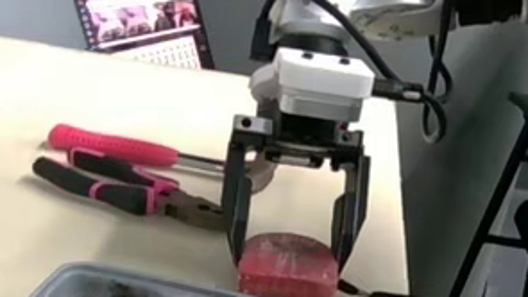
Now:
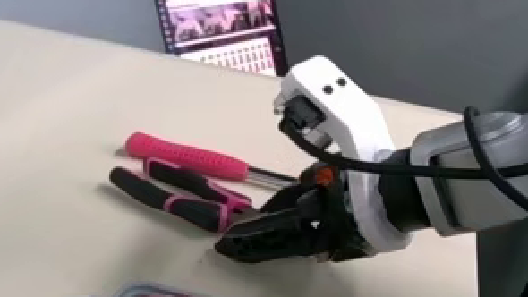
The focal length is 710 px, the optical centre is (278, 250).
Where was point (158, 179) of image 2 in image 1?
[83, 168]
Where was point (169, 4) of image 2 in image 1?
[89, 4]
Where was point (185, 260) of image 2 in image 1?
[116, 241]
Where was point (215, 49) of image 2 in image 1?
[139, 49]
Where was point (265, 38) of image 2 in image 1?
[190, 37]
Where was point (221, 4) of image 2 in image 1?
[142, 4]
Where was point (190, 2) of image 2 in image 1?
[111, 2]
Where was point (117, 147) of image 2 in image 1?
[39, 140]
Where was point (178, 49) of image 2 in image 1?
[101, 49]
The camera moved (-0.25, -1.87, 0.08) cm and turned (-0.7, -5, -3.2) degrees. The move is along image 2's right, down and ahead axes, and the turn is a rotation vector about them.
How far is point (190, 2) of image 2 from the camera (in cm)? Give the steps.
Same point in image 1: (111, 2)
Lens distortion: small
Without the rotation = (111, 2) rotated by (0.7, 5, 3.2) degrees = (189, -11)
Shift in y = -11 - 2 = -13 px
Pixels from centre = -11 - 250 = -261 px
Depth = (focal length * move down - pixels from centre * move ahead) / shift = (710 * (-1.87) - (-261) * 0.08) / (-13) = (-1327.7 - (-20.88)) / (-13) = -1306.82 / (-13) = 100.5 cm
